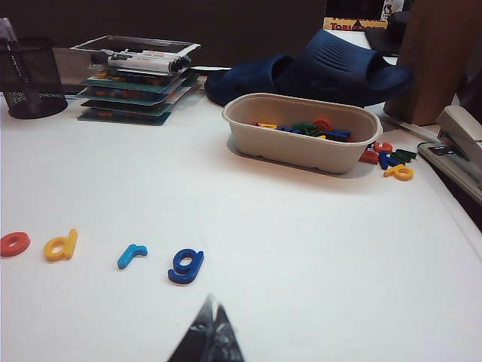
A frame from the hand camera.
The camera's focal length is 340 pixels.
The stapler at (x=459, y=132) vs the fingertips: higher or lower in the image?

higher

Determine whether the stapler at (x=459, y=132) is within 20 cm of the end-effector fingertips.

no

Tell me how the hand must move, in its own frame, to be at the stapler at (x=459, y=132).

right by 24.4 cm, down by 7.5 cm, forward by 30.1 cm

